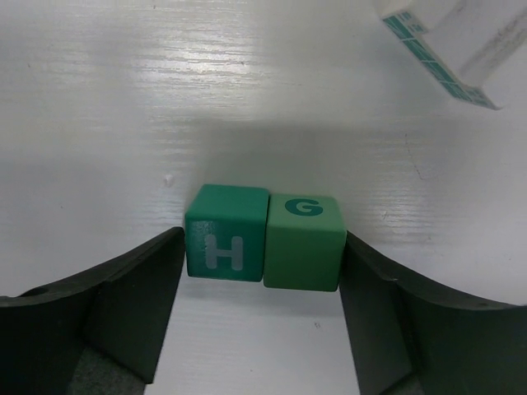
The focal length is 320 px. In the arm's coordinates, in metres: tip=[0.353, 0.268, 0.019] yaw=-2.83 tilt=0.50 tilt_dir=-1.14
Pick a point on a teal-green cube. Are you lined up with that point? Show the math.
Teal-green cube: pixel (226, 217)
Spot straight below the gripper: (258, 236)
Gap right in the picture: about -0.009 m
Gap up in the picture: about 0.022 m
Picture right, in the arm's axes = (cos(yaw), sin(yaw)) = (cos(-2.83), sin(-2.83)) = (-0.952, -0.307)
Picture up, in the arm's axes = (-sin(yaw), cos(yaw)) = (0.307, -0.952)
Move = gap right * picture right + gap up * picture up = -0.009 * (-0.952, -0.307) + 0.022 * (0.307, -0.952) = (0.015, -0.018) m
Goal = tip + move = (0.353, 0.268) + (0.015, -0.018) = (0.368, 0.250) m
Length of the move = sqrt(0.015^2 + (-0.018)^2) = 0.023 m
Lined up (within 0.02 m)? 0.023 >= 0.02, so no
